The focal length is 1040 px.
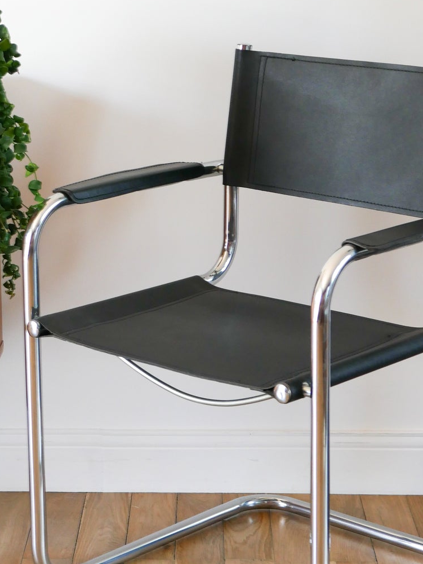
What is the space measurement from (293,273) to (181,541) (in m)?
0.58

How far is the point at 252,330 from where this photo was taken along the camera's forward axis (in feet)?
5.58

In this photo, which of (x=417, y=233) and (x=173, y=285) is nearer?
(x=417, y=233)

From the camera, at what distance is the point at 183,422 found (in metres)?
2.24

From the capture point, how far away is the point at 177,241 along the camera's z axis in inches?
85.1

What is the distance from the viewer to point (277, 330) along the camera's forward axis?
171 cm

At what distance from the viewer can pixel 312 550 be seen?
152 centimetres

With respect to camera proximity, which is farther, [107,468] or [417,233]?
[107,468]

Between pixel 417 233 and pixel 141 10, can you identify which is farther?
pixel 141 10

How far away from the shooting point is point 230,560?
198 centimetres

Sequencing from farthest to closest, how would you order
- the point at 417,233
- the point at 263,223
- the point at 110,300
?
the point at 263,223 > the point at 110,300 > the point at 417,233

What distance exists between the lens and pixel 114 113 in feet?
6.85

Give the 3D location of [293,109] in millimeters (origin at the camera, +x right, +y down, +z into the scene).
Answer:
(148, -310, 1859)

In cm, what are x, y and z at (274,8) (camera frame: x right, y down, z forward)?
(12, -54, 204)

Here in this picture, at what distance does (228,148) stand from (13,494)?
88 centimetres

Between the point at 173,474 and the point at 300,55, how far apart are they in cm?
92

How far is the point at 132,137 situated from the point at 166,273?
29 centimetres

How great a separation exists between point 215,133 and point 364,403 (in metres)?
0.65

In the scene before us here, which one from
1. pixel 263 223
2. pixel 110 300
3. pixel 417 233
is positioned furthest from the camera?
pixel 263 223

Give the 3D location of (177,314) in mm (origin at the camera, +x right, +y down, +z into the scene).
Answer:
(-58, 55, 1784)

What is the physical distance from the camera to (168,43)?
2.06 metres

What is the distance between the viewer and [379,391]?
2.23 meters

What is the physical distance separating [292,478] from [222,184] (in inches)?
25.6
